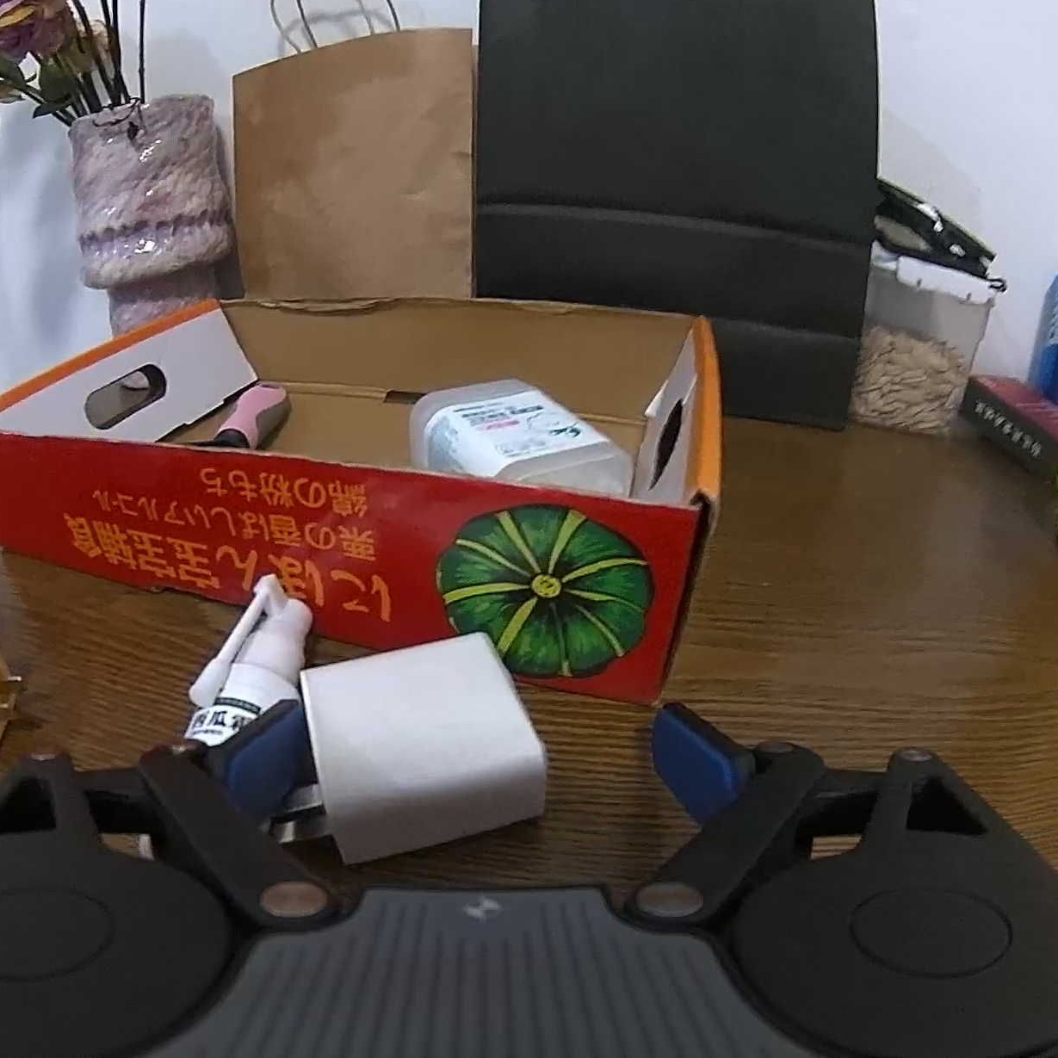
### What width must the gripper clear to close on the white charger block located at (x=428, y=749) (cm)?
4.9 cm.

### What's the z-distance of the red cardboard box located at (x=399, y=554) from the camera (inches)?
6.9 in.

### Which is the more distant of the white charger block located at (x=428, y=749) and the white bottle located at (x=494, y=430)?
The white bottle.

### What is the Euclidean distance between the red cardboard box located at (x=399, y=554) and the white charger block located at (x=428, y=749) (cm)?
5.9 cm.

